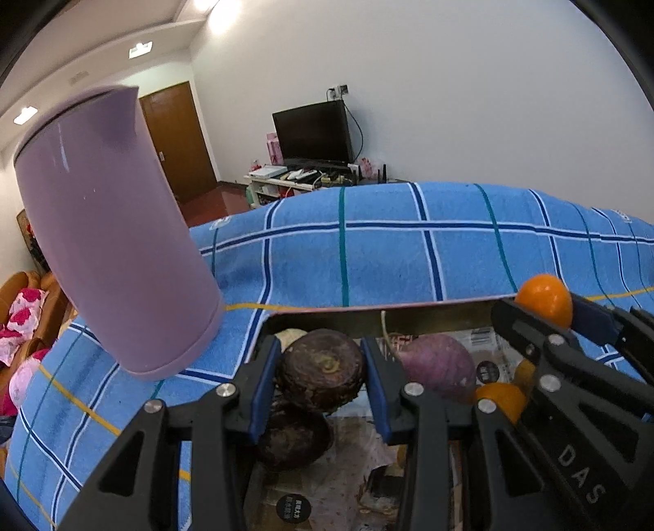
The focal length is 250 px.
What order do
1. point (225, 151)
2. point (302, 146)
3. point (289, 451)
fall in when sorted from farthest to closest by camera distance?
point (225, 151) → point (302, 146) → point (289, 451)

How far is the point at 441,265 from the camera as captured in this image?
0.195 m

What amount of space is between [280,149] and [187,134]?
2.407 meters

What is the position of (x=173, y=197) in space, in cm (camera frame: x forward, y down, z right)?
(17.6, -6.9, -12.4)

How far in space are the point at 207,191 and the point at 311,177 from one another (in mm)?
2929

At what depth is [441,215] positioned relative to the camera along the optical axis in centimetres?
21.4

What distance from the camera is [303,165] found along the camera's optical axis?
70.56 inches

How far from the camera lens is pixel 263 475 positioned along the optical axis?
10.7 centimetres

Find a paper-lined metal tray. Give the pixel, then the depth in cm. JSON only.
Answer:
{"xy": [409, 317], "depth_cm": 14.2}

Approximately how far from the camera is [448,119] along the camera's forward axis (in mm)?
965

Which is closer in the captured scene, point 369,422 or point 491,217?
point 369,422

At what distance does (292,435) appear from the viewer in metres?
0.105

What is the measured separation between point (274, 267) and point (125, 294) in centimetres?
14.0

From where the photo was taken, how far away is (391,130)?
1.259 metres

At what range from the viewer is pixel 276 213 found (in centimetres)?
25.5

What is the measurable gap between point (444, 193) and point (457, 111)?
1.153 m

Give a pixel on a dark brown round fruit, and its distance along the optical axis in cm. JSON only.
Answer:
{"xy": [323, 374], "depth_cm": 9.4}

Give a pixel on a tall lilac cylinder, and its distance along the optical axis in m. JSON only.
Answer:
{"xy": [110, 233], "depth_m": 0.115}

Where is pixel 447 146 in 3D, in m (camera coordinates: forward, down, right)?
(1.059, -0.705, 0.672)

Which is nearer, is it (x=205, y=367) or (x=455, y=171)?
(x=205, y=367)
